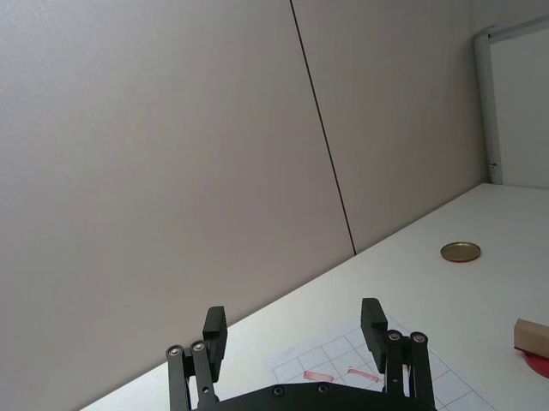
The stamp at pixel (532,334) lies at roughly 14.9 in from the camera.
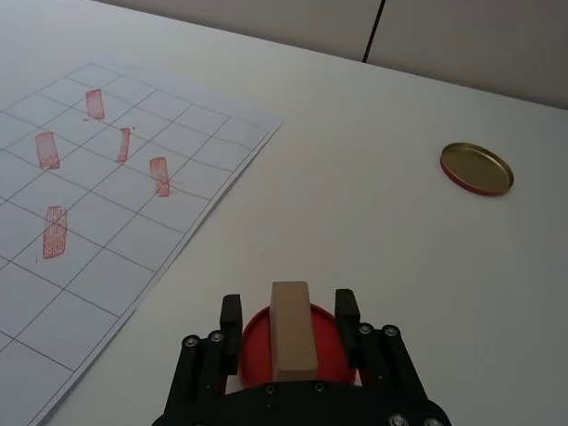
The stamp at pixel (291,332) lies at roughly 6.1 in from the camera.
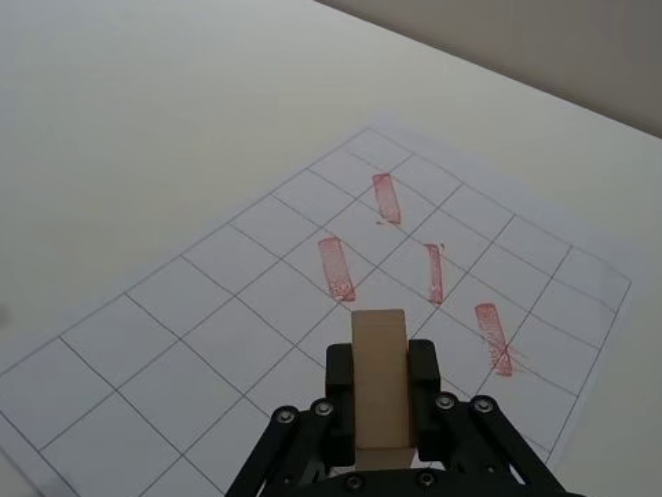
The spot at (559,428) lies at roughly 10.4 in from the camera.
